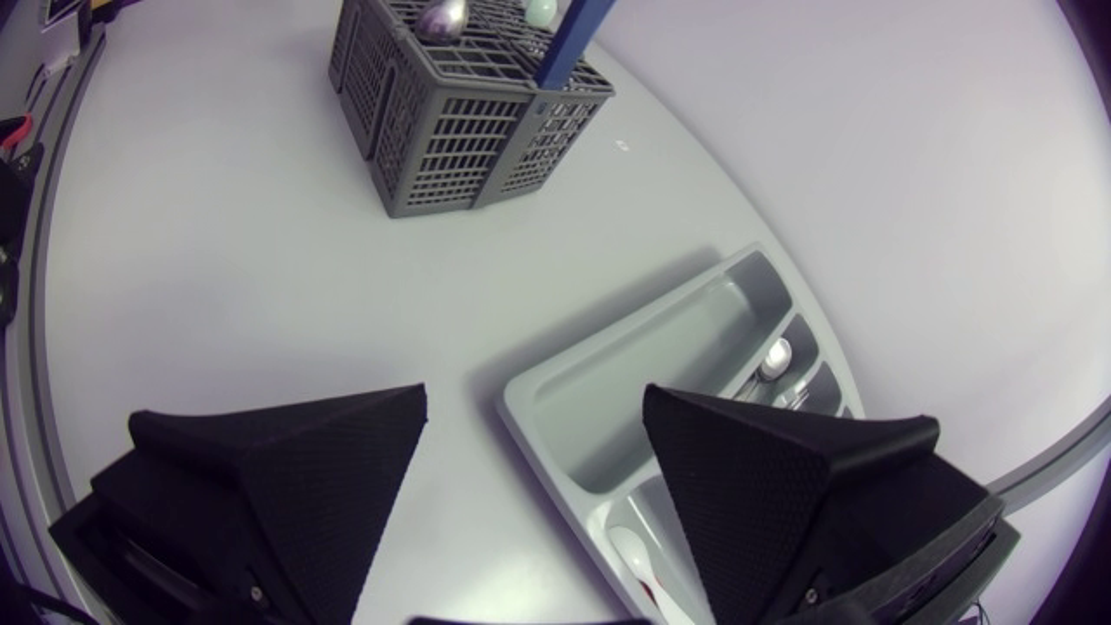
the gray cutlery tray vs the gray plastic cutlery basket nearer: the gray plastic cutlery basket
